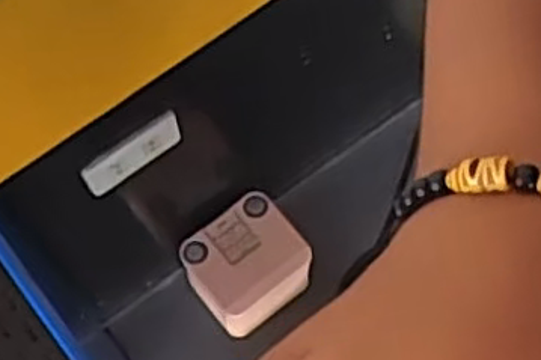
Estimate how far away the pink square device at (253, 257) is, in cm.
142.7
